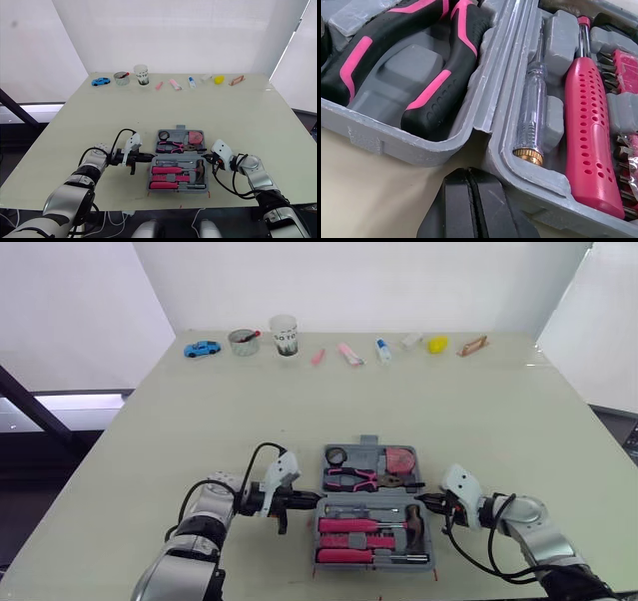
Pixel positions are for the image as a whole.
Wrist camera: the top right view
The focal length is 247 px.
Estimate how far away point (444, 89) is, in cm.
9.6
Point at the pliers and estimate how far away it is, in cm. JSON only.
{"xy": [430, 91], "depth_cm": 9.2}
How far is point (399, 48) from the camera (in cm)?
12.0
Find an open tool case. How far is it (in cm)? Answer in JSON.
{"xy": [367, 133], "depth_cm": 8.2}
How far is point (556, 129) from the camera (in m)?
0.110
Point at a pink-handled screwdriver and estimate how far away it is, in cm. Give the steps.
Position in the image: (589, 125)
Endpoints: (565, 123), (608, 116)
Size in pixels = √((608 - 565)² + (123 - 116)²) = 44 px
True size ≈ 2.1 cm
Depth = focal length · true size / size in pixels = 247 · 2.1 / 44 = 11.8 cm
